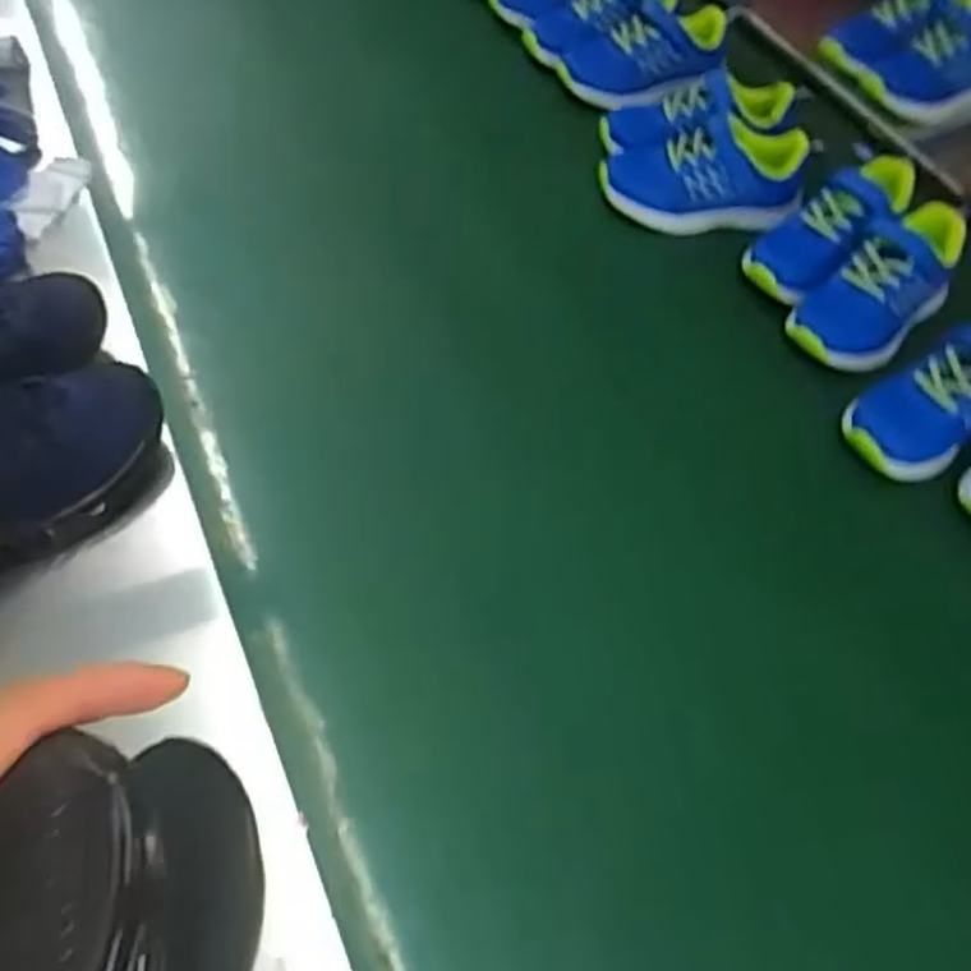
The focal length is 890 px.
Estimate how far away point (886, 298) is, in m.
0.723
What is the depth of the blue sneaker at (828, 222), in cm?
79.0
